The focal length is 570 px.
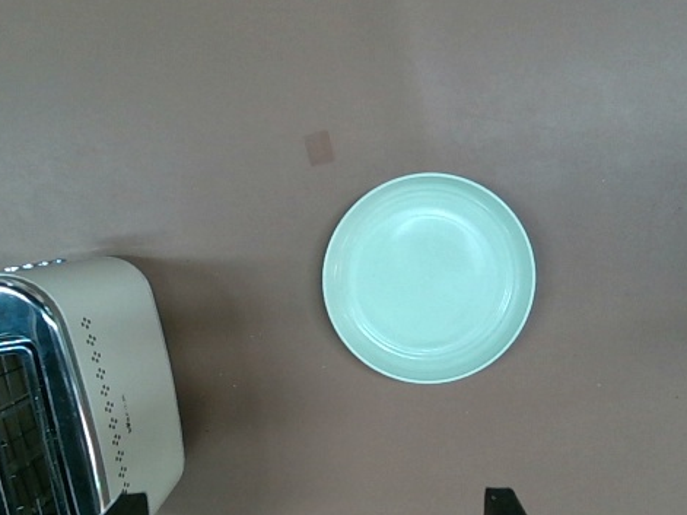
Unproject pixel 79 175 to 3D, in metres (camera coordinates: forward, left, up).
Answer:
(0.557, 0.256, 0.079)

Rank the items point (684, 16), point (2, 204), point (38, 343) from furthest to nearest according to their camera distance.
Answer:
point (2, 204) > point (684, 16) > point (38, 343)

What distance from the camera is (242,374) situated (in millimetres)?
568

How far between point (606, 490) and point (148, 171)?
56.3cm

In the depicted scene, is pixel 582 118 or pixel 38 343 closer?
pixel 38 343

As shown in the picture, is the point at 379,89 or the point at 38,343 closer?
the point at 38,343

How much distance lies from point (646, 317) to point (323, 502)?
0.38m

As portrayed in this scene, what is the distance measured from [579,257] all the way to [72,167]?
0.50 metres

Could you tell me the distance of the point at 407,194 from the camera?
0.53 meters

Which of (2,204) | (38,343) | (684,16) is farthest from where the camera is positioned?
(2,204)

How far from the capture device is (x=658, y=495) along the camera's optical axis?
0.56 meters

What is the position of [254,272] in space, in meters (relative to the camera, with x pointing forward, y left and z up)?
(0.558, 0.087, -0.015)

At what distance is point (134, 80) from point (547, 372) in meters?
0.49

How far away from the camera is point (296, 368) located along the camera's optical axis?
565mm

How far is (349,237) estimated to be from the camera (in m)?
0.54

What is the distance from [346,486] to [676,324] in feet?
1.21

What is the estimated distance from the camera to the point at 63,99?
0.55 meters

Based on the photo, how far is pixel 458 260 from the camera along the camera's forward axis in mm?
541

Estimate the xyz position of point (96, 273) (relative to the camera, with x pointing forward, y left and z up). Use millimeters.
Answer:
(477, 207, -14)

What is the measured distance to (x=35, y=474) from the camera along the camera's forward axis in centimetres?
42.8

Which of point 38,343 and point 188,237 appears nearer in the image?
point 38,343

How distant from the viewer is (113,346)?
0.45 metres

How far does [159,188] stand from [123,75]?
0.11 m
